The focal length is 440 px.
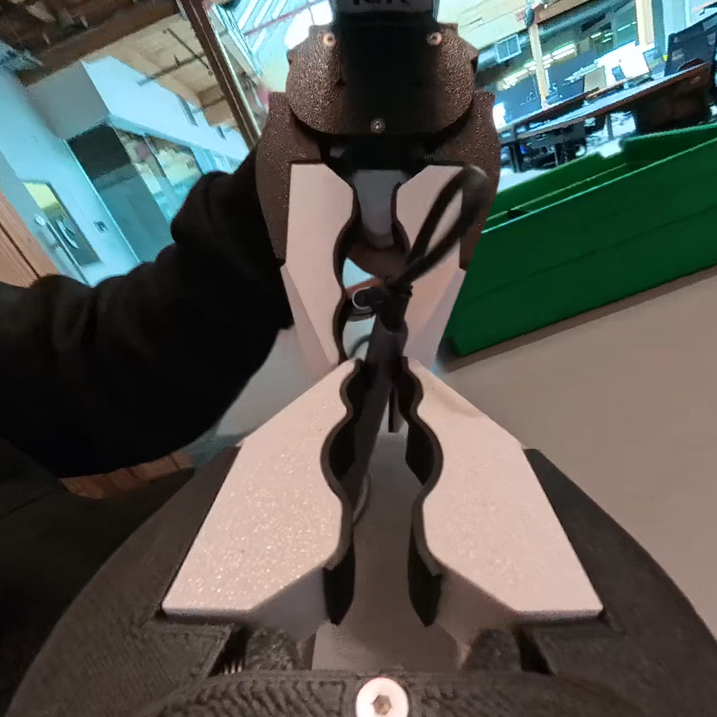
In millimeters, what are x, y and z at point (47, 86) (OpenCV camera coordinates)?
(-2934, -2539, 4687)

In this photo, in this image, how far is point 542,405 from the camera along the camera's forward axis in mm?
290

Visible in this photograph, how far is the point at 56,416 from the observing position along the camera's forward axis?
0.353 meters

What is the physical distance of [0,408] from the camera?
0.342 meters

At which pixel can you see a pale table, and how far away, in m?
[680,444], 0.212 m

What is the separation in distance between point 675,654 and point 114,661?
0.074 metres

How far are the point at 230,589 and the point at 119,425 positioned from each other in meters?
0.344

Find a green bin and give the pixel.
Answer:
[624,240]

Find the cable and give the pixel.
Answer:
(371, 433)

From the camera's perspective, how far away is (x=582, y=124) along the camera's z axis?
3087 mm

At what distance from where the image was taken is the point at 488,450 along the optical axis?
3.55 inches

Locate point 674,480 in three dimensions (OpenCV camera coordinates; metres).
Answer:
(0.151, 0.059, 0.194)

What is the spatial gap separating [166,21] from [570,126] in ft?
12.861

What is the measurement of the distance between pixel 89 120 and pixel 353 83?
5.761 meters

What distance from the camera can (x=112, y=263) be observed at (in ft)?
15.886

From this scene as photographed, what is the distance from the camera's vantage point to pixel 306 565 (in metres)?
0.067

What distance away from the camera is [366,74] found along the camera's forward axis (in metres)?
0.181
